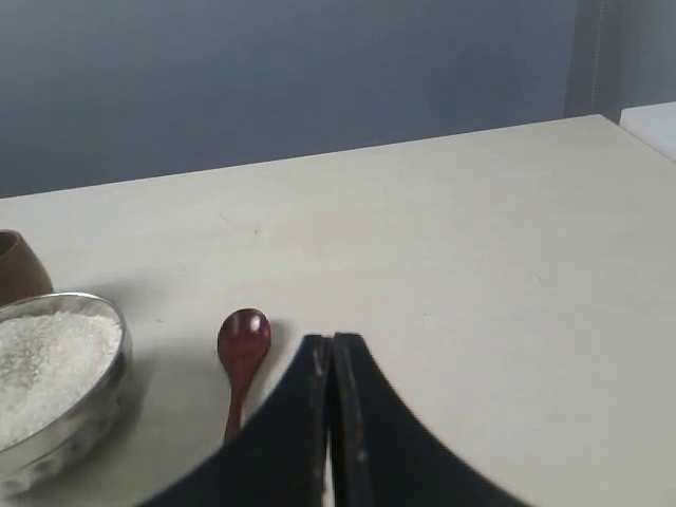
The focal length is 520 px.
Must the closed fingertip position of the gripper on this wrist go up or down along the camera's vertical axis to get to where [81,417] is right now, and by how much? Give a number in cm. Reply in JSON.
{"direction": "down", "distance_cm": 6.8}

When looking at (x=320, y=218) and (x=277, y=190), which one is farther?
(x=277, y=190)

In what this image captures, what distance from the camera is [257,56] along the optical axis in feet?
2.762

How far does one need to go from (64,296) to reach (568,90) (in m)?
0.912

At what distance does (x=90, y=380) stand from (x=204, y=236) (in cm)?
25.1

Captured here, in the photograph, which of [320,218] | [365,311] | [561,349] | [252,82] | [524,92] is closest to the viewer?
[561,349]

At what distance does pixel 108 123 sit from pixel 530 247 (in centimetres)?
70.9

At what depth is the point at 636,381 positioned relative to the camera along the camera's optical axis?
0.324 metres

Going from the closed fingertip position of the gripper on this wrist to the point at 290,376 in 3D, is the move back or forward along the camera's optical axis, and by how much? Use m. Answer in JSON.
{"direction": "back", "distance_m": 0.026}

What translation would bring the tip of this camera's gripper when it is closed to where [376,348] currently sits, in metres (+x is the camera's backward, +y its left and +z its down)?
(-0.255, -0.029, 0.052)

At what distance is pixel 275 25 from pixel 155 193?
13.94 inches

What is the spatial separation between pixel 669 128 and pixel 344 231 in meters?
0.394

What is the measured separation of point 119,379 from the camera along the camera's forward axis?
309 millimetres

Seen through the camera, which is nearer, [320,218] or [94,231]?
[320,218]

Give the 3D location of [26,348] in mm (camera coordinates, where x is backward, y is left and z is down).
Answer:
(-350, 206, 77)

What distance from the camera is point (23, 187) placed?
902 mm

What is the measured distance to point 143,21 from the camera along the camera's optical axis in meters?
0.795

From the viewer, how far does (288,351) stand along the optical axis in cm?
38.3

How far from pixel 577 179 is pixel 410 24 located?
0.439 meters

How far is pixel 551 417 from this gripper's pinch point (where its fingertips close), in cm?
24.2

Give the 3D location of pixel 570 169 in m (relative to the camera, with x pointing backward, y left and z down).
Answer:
(-0.560, -0.250, -0.067)

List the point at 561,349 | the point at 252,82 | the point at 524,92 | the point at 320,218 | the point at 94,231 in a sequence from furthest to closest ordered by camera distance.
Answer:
the point at 524,92 → the point at 252,82 → the point at 94,231 → the point at 320,218 → the point at 561,349

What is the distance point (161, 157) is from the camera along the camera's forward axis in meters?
0.906

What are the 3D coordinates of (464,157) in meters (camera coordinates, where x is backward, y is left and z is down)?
(-0.619, -0.151, -0.088)

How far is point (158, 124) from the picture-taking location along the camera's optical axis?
2.874 feet

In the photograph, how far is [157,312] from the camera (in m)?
0.443
